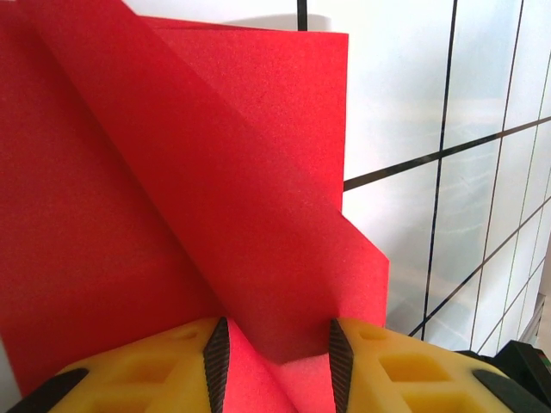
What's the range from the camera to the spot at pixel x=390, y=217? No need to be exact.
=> 6 in.
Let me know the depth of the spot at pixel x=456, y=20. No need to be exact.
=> 6 in.
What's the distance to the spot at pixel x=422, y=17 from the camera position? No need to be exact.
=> 5 in.
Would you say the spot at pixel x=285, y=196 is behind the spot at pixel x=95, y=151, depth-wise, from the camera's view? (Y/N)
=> Y.
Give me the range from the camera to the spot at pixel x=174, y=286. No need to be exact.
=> 3 in.
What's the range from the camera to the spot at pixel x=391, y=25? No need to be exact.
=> 5 in.
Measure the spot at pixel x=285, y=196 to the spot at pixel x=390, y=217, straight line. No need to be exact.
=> 3 in.
